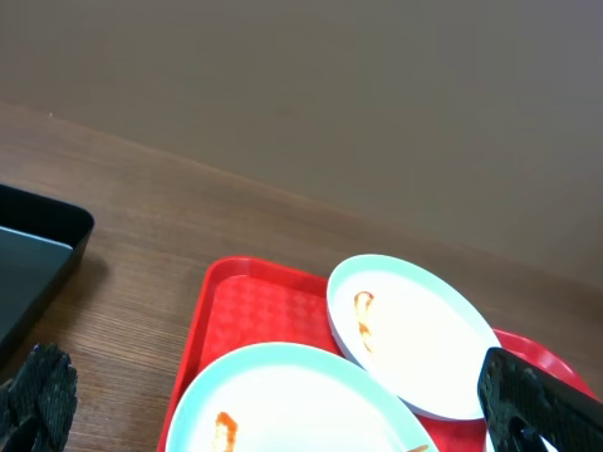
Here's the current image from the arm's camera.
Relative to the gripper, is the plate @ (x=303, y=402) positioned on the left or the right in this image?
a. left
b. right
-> b
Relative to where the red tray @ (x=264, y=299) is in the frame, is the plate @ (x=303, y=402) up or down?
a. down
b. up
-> a
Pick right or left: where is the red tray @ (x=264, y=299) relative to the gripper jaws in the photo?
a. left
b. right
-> a
